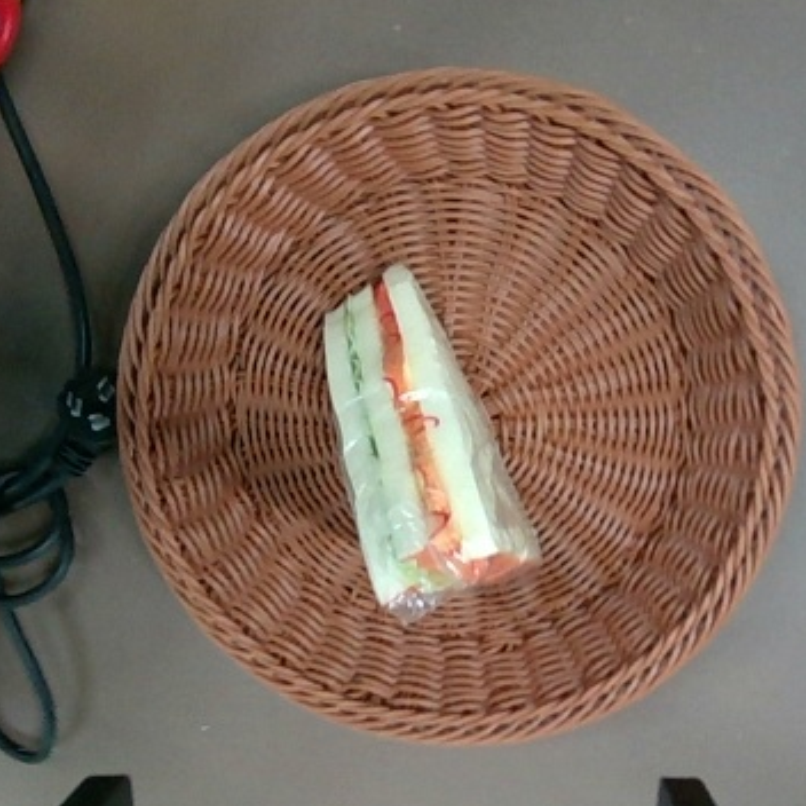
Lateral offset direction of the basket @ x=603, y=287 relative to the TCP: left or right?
Right.
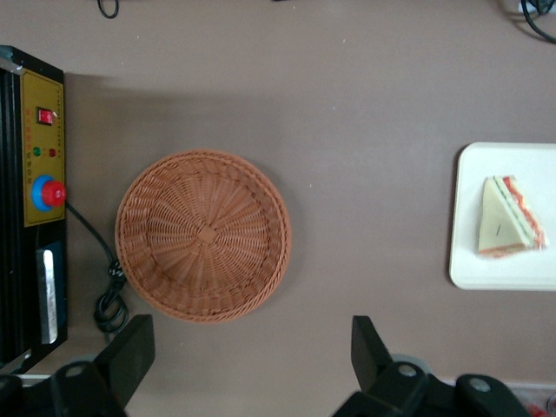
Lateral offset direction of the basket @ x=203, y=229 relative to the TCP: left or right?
Left.
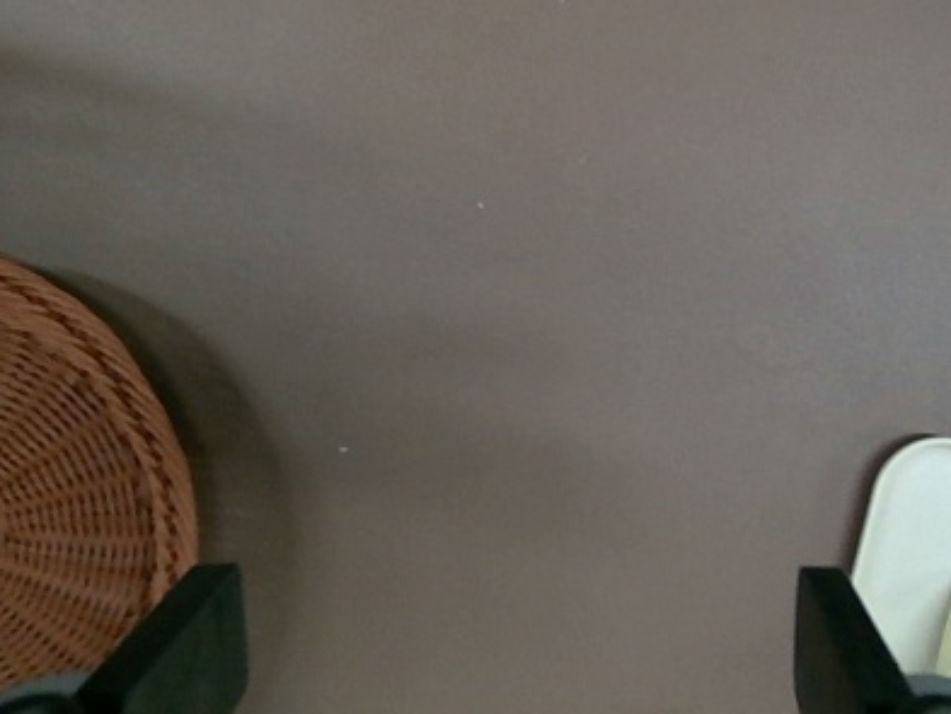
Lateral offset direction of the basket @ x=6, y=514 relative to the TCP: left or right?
Left.
